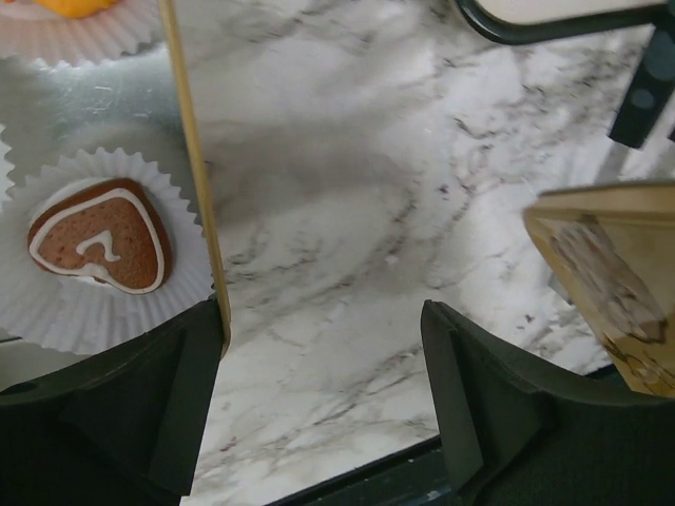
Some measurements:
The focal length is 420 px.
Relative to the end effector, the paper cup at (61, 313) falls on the left.
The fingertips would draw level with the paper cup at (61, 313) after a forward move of 1 cm.
